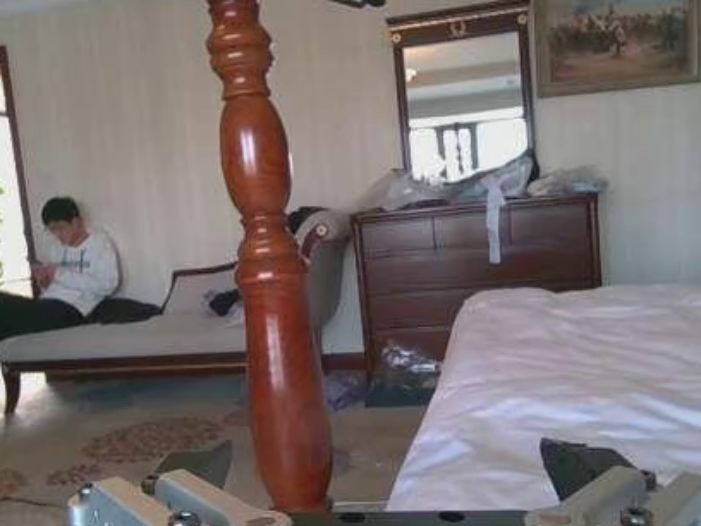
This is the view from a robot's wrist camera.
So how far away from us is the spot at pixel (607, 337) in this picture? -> Approx. 1.19 m
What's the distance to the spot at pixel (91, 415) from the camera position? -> Approx. 3.36 m
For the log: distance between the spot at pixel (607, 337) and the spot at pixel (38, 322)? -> Approx. 3.30 m
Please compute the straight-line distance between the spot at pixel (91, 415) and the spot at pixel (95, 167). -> Approx. 1.60 m
